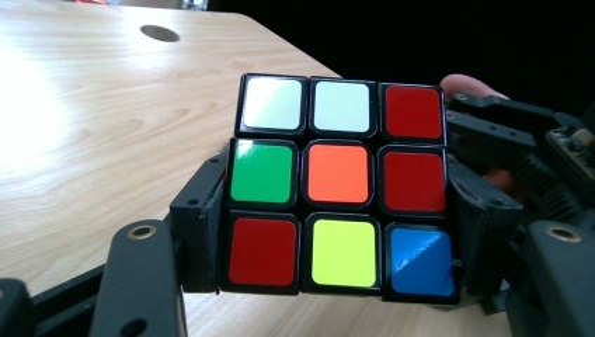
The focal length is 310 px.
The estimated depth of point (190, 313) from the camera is 163 millimetres.
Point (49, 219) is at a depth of 173 millimetres.
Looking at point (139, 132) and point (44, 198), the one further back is point (139, 132).
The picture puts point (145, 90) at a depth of 299 millimetres.
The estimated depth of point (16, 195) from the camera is 176 millimetres.
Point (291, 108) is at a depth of 90 millimetres.
